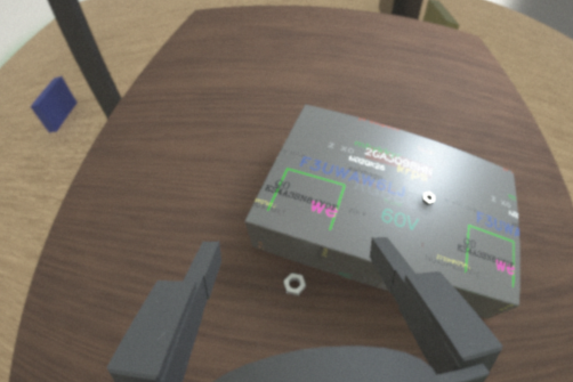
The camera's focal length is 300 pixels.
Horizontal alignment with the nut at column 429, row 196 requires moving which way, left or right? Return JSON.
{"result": "right"}
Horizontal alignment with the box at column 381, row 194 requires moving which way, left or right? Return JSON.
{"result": "right"}
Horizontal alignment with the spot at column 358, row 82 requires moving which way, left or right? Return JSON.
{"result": "right"}
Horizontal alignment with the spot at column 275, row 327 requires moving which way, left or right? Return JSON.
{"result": "left"}
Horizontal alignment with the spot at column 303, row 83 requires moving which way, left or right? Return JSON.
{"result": "right"}
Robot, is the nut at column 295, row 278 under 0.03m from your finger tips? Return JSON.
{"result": false}
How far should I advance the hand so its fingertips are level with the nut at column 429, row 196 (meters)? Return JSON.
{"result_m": 0.058}
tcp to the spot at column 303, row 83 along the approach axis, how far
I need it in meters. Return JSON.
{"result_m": 0.272}
